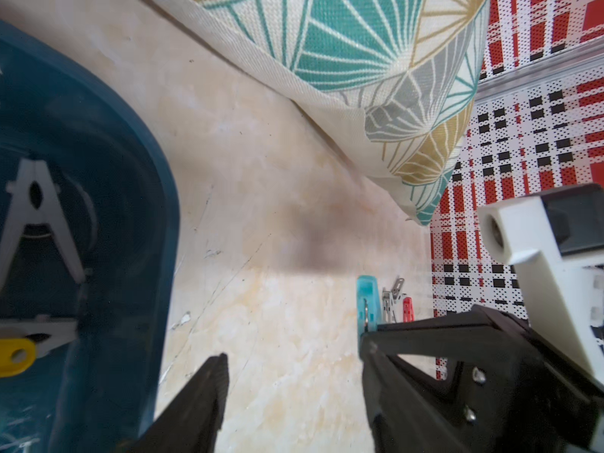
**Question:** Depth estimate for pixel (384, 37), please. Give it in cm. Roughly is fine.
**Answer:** Approx. 14 cm

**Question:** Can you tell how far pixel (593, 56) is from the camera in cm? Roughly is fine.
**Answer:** Approx. 55 cm

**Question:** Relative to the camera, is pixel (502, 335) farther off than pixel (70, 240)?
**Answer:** Yes

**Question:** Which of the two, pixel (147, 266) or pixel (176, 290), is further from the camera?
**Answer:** Pixel (176, 290)

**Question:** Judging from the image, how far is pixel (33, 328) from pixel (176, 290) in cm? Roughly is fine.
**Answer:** Approx. 7 cm

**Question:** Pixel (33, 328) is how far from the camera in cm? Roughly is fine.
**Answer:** Approx. 10 cm

